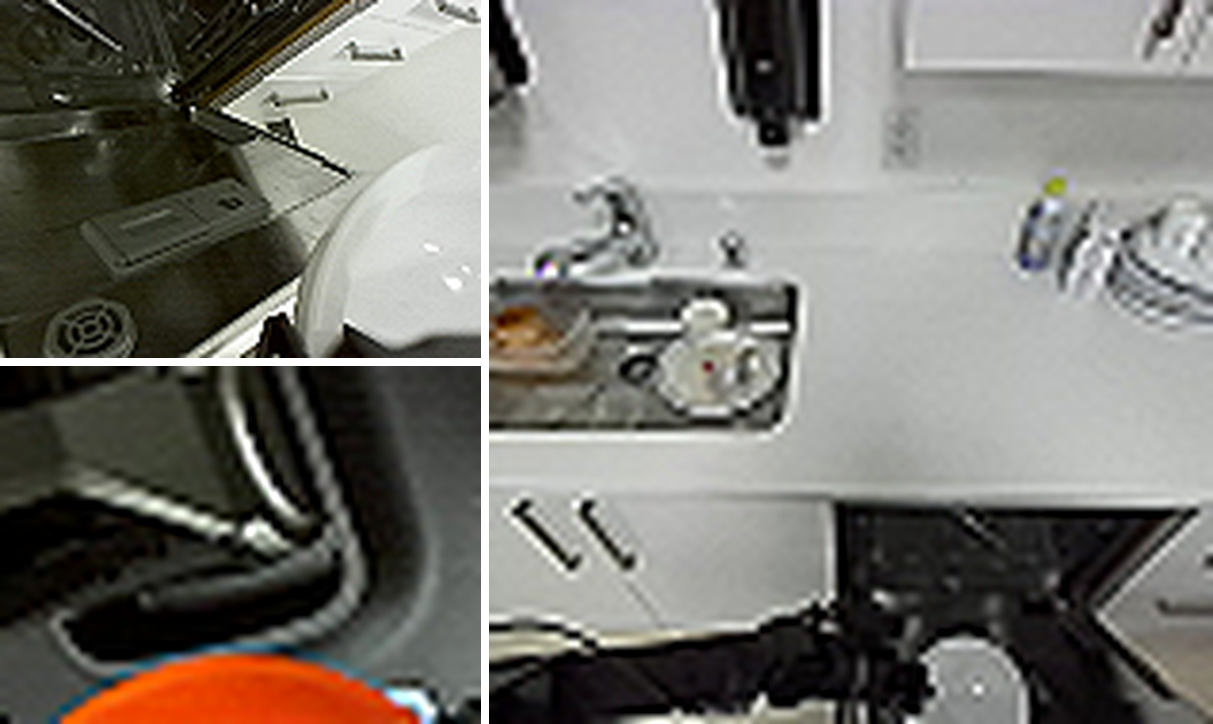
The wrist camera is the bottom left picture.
Please report how much more distance separates the camera from the surface at <152, 640> than from the surface at <433, 379>. Measure in m. Digits only.
0.120
From where this photo was taken, how far away is the surface at <188, 719>? Measure in m. Digits only.
0.154
What's the camera's distance to the surface at <441, 693>? Measure in m. Digits only.
0.422
Which is nearer to the camera, would you say: the surface at <47, 571> or the surface at <371, 379>?
surface at <47, 571>
